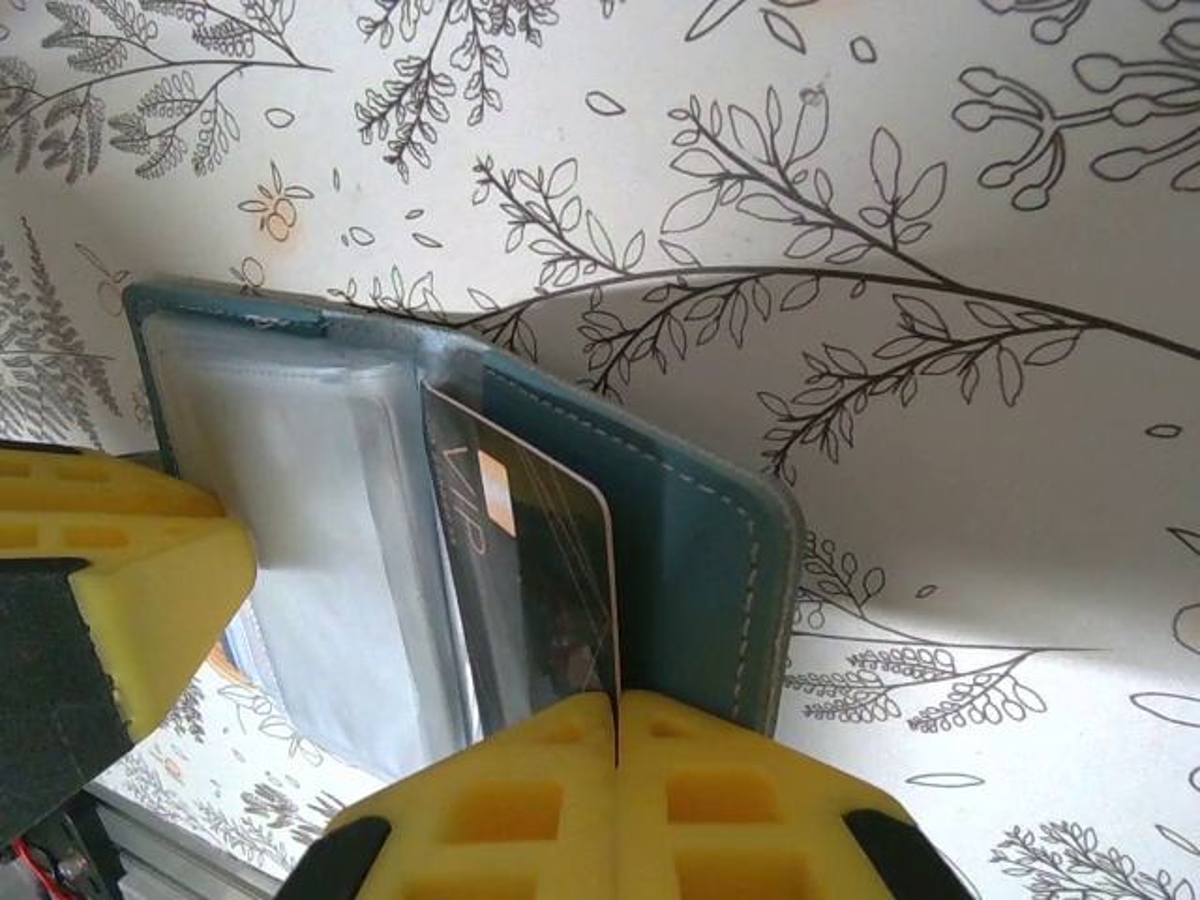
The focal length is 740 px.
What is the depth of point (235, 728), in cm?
22.1
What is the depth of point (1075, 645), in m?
0.093
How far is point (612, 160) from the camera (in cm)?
9.7
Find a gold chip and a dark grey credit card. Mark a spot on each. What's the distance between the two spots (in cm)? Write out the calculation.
Gold chip: pixel (495, 490), depth ≈ 11.4 cm
Dark grey credit card: pixel (535, 563), depth ≈ 11.2 cm
Difference across the image ≈ 1.3 cm
Depth difference = 11.4 − 11.2 = 0.2 cm
Distance = √(difference across the image² + depth difference²) = √(1.3² + 0.2²) = 1.3 cm
